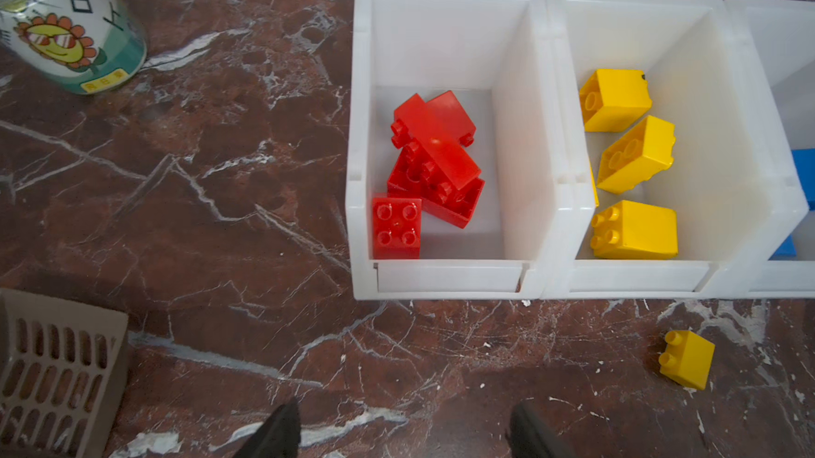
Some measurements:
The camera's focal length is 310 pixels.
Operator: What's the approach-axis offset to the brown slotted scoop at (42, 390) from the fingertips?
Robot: 84 millimetres
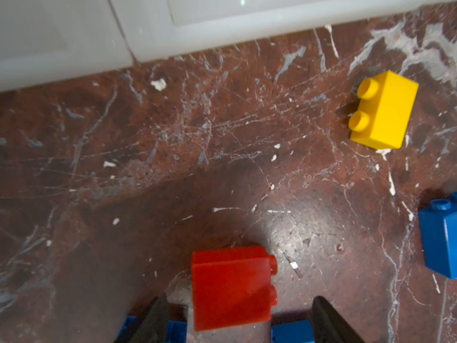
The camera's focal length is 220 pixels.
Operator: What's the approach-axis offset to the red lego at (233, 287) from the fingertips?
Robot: 12 millimetres
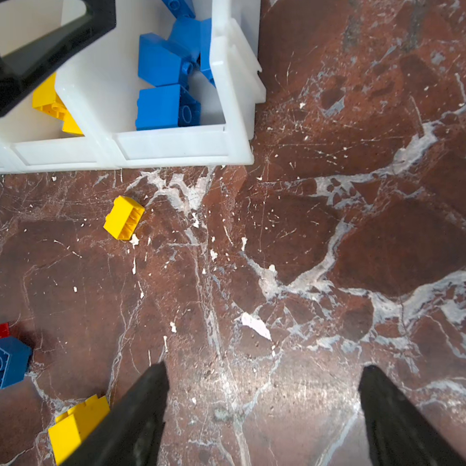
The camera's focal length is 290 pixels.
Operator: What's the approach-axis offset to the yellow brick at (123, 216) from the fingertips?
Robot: 161 millimetres
